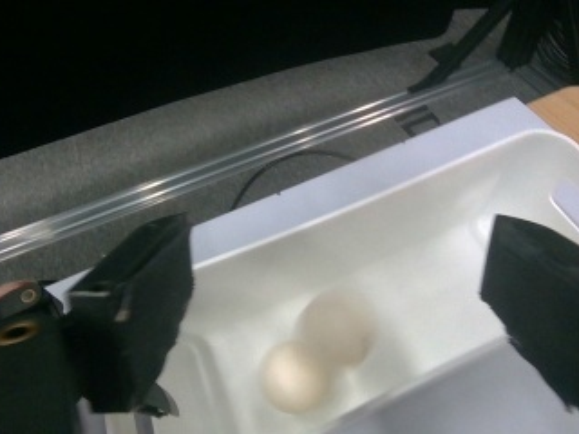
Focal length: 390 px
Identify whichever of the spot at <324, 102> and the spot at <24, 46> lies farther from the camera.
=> The spot at <324, 102>
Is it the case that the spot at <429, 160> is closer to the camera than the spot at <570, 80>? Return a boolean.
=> True
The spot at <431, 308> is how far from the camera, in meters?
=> 0.275 m
